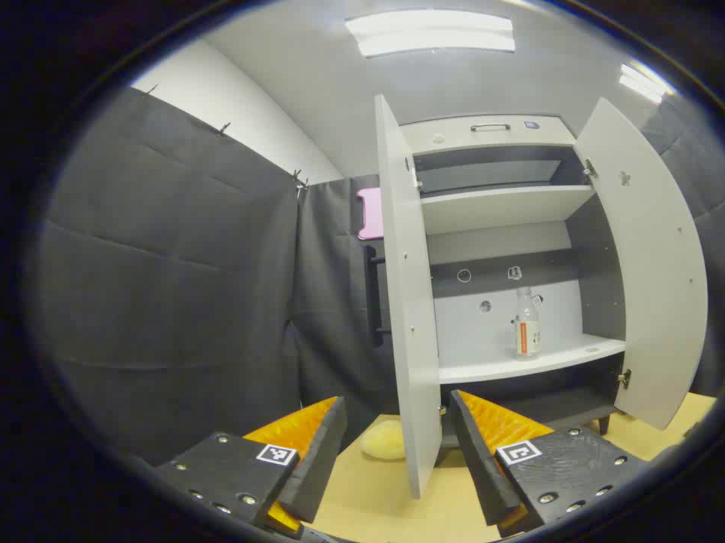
Which object has the greater depth, the spot at 356,271 or the cabinet at 491,136?
(a) the spot at 356,271 (b) the cabinet at 491,136
a
Quick one: depth of the spot at 593,228?
(a) 417 mm (b) 736 mm (c) 1299 mm
a
What is the depth value of the spot at 568,274?
(a) 398 mm (b) 575 mm
b
